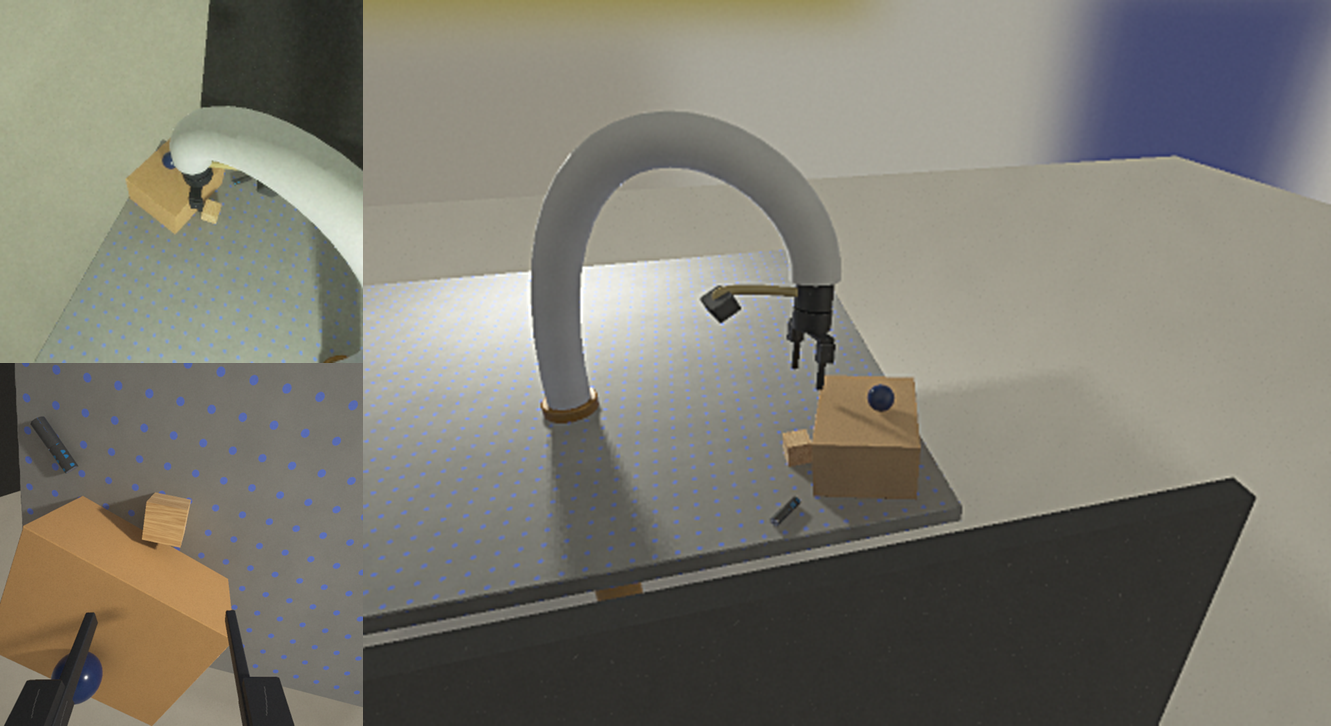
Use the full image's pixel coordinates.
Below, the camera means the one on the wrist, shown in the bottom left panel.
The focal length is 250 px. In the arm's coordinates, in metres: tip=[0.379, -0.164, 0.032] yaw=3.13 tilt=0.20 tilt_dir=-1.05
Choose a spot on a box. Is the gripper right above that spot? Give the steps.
Box: pixel (129, 600)
Where the gripper would land: (182, 536)
Error right in the picture ≈ -0.032 m
Error up in the picture ≈ -0.016 m
Picture right, in the arm's axes = (cos(yaw), sin(yaw)) = (cos(3.13), sin(3.13)) = (-1.000, 0.012)
Picture up, in the arm's axes = (-sin(yaw), cos(yaw)) = (-0.012, -1.000)
Move = error right * picture right + error up * picture up = -0.032 * (-1.000, 0.012) + (-0.016) * (-0.012, -1.000) = (0.032, 0.016) m
New position = tip + move = (0.379, -0.164) + (0.032, 0.016) = (0.411, -0.148) m
Distance to move = sqrt(0.032^2 + 0.016^2) = 0.036 m
Lined up (within 0.02 m)? 0.036 >= 0.02, so no
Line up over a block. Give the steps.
Block: pixel (165, 519)
Where the gripper would land: (182, 536)
Error right in the picture ≈ -0.010 m
Error up in the picture ≈ 0.031 m
Picture right, in the arm's axes = (cos(yaw), sin(yaw)) = (cos(3.13), sin(3.13)) = (-1.000, 0.012)
Picture up, in the arm's axes = (-sin(yaw), cos(yaw)) = (-0.012, -1.000)
Move = error right * picture right + error up * picture up = -0.010 * (-1.000, 0.012) + 0.031 * (-0.012, -1.000) = (0.010, -0.031) m
New position = tip + move = (0.379, -0.164) + (0.010, -0.031) = (0.389, -0.195) m
Distance to move = sqrt(0.010^2 + (-0.031)^2) = 0.033 m
Lined up to begin with (within 0.02 m)? 0.033 >= 0.02, so no
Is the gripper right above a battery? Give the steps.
Battery: pixel (53, 444)
Where the gripper would land: (182, 536)
Error right in the picture ≈ -0.115 m
Error up in the picture ≈ 0.094 m
Picture right, in the arm's axes = (cos(yaw), sin(yaw)) = (cos(3.13), sin(3.13)) = (-1.000, 0.012)
Picture up, in the arm's axes = (-sin(yaw), cos(yaw)) = (-0.012, -1.000)
Move = error right * picture right + error up * picture up = -0.115 * (-1.000, 0.012) + 0.094 * (-0.012, -1.000) = (0.114, -0.095) m
New position = tip + move = (0.379, -0.164) + (0.114, -0.095) = (0.493, -0.259) m
Distance to move = sqrt(0.114^2 + (-0.095)^2) = 0.148 m
Lined up (within 0.02 m)? 0.148 >= 0.02, so no
